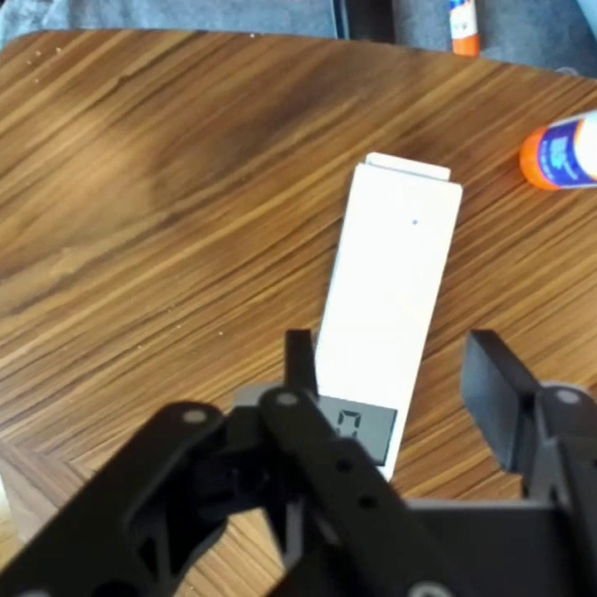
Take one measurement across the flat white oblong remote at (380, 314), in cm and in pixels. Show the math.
Actual size ≈ 4.5 cm
Endpoints: (325, 302), (429, 326)
Size in the image = √((429 − 325)² + (326 − 302)²) = 107 px
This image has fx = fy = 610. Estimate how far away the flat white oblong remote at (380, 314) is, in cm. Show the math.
Depth = focal length × actual size / size in the image = 610 × 4.5 / 107 = 25.7 cm
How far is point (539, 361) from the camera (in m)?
0.273
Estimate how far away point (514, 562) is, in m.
0.084
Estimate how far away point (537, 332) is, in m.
0.271
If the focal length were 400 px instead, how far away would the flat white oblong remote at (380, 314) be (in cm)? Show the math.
Depth = focal length × actual size / size in the image = 400 × 4.5 / 107 = 16.8 cm
